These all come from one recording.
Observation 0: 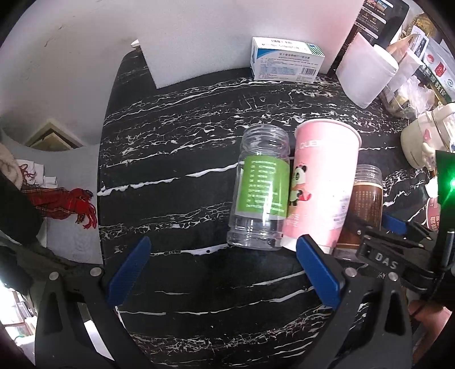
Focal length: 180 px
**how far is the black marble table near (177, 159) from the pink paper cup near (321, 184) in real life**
Around 18.4 cm.

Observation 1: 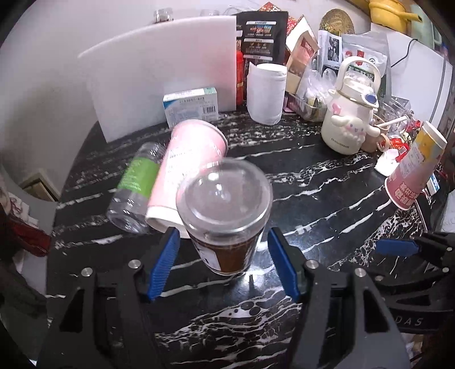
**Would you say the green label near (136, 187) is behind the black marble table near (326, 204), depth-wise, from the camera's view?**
nope

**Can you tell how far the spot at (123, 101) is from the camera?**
About 32.7 cm from the camera.

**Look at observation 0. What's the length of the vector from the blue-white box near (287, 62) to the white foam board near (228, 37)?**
Looks like 10.6 cm.

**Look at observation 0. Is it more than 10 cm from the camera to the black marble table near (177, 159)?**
yep

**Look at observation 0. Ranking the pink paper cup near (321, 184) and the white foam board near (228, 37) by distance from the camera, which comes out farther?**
The white foam board is farther.

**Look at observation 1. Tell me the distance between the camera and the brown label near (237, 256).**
I'd say 11.5 cm.

